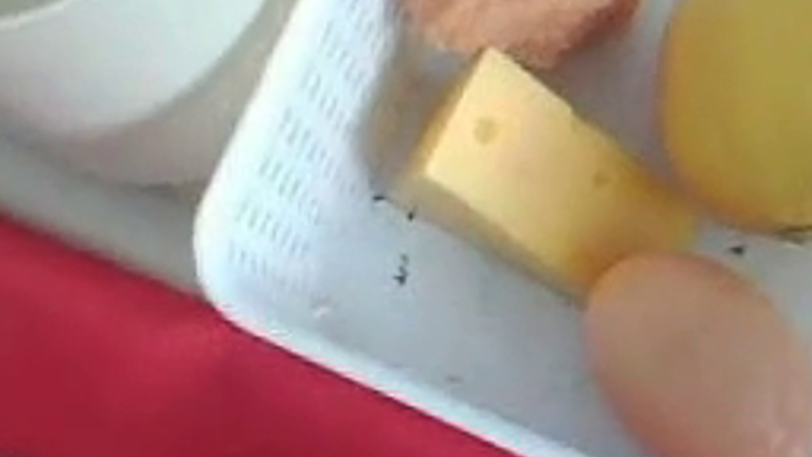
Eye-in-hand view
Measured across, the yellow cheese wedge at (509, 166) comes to 0.03 metres.
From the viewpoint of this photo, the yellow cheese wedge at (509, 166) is 0.35 metres away.
